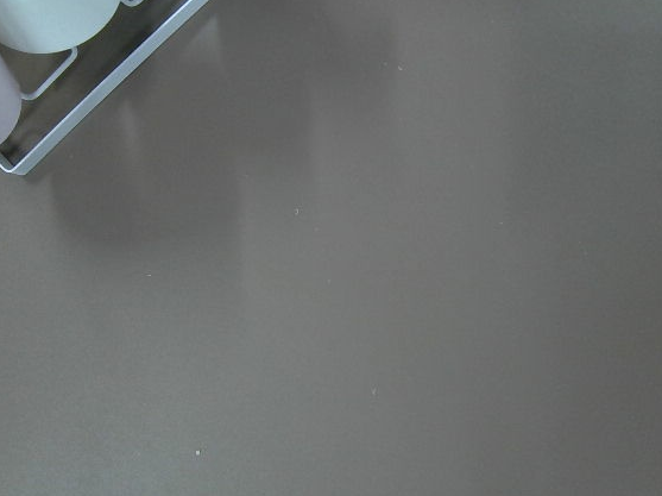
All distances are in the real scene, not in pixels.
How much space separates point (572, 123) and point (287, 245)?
0.20 m

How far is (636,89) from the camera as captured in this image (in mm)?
343

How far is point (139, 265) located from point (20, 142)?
0.11 m

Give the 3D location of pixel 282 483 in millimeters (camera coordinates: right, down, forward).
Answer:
(-31, 149, 351)

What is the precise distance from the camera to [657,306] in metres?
0.34

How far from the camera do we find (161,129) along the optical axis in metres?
0.35

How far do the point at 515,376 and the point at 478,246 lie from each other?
84mm

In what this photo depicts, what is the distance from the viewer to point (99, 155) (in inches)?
14.05

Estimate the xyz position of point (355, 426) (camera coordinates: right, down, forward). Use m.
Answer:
(0.016, 0.112, 0.349)

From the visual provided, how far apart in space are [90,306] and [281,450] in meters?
0.15

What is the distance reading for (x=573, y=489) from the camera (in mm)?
343

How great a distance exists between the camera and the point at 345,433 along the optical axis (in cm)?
34.9

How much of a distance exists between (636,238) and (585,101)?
0.298 feet

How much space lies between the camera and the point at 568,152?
34.5 cm

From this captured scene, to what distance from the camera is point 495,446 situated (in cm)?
34.5

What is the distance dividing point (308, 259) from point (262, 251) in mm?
30

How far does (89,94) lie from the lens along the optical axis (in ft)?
1.15

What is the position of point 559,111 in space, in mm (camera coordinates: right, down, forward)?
(143, -86, 345)
